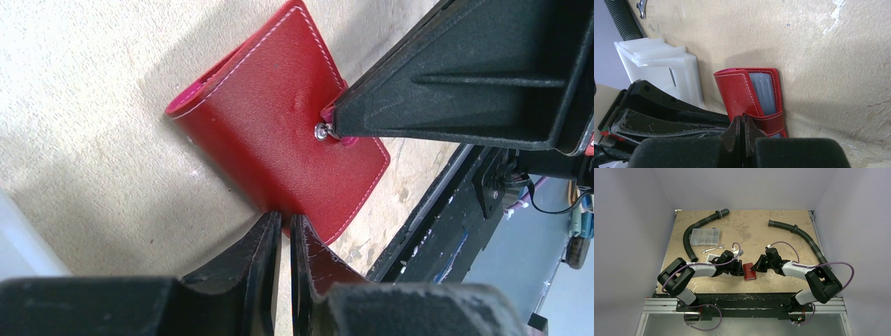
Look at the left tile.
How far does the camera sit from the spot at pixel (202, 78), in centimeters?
12.7
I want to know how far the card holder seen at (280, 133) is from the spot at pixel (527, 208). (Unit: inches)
19.7
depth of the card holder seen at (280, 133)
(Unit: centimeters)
12.8
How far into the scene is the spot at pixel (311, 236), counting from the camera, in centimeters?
10.9
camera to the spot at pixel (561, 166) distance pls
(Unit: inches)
12.9
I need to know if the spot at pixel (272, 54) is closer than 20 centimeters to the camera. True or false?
True
